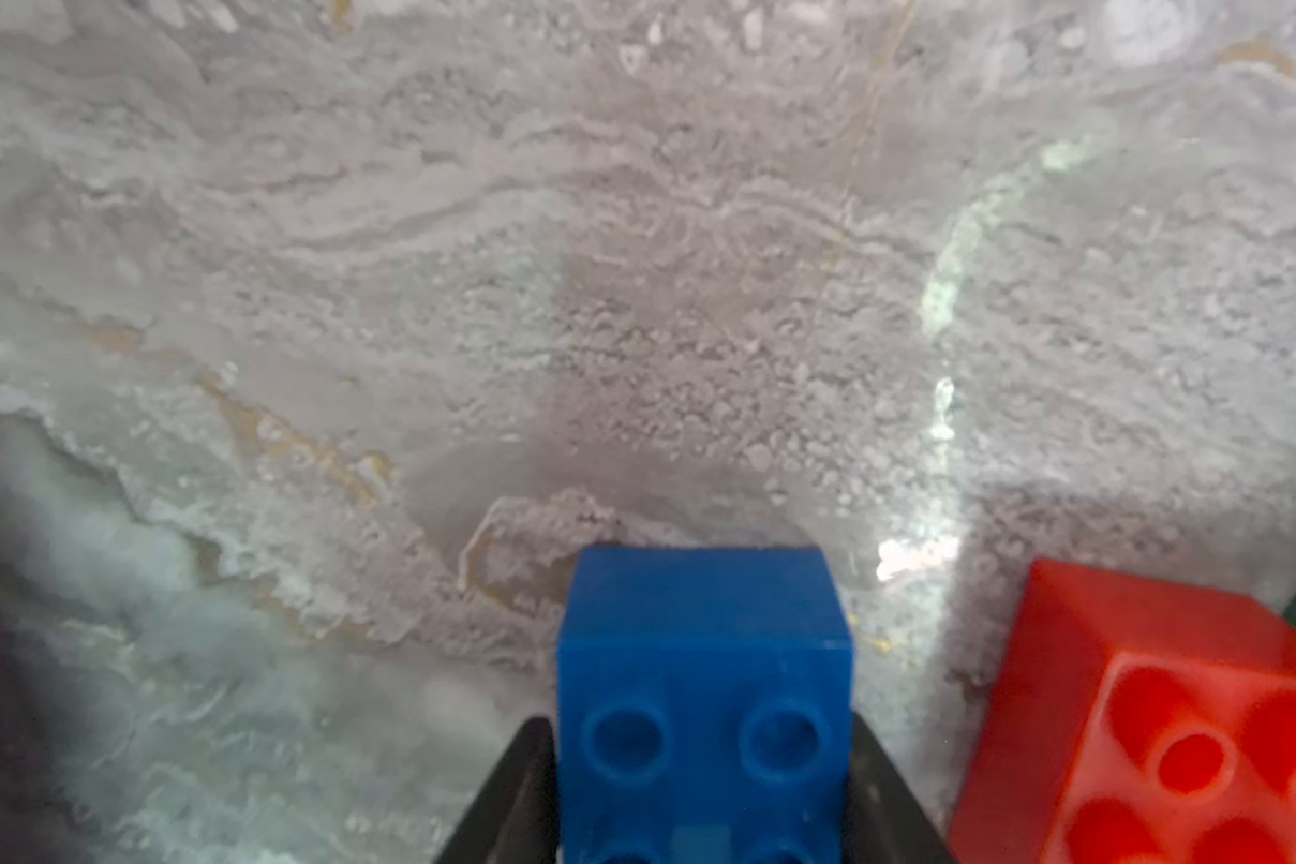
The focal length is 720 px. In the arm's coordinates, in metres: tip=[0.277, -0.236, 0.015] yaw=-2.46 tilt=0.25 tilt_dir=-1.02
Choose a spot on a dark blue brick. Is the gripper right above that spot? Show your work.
Dark blue brick: pixel (703, 664)
Spot straight below the gripper: (695, 746)
Error right in the image ~ 0.000 m
Error up in the image ~ 0.022 m
Image right, in the arm's axes = (cos(yaw), sin(yaw)) = (cos(-2.46), sin(-2.46)) = (-0.777, -0.630)
Image up, in the arm's axes = (-sin(yaw), cos(yaw)) = (0.630, -0.777)
Move = error right * image right + error up * image up = 0.000 * (-0.777, -0.630) + 0.022 * (0.630, -0.777) = (0.014, -0.017) m
New position = tip + move = (0.277, -0.236) + (0.014, -0.017) = (0.291, -0.253) m
Distance to move = sqrt(0.014**2 + (-0.017)**2) = 0.022 m
Lined up (within 0.02 m)? 0.022 >= 0.02, so no
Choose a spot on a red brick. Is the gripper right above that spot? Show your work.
Red brick: pixel (1166, 774)
Spot straight below the gripper: (695, 746)
Error right in the image ~ 0.051 m
Error up in the image ~ 0.009 m (measured parallel to the ground, though from here the point appears below the landing spot)
Image right, in the arm's axes = (cos(yaw), sin(yaw)) = (cos(-2.46), sin(-2.46)) = (-0.777, -0.630)
Image up, in the arm's axes = (-sin(yaw), cos(yaw)) = (0.630, -0.777)
Move = error right * image right + error up * image up = 0.051 * (-0.777, -0.630) + 0.009 * (0.630, -0.777) = (-0.034, -0.039) m
New position = tip + move = (0.277, -0.236) + (-0.034, -0.039) = (0.243, -0.275) m
Distance to move = sqrt((-0.034)**2 + (-0.039)**2) = 0.052 m
Lined up (within 0.02 m)? 0.052 >= 0.02, so no
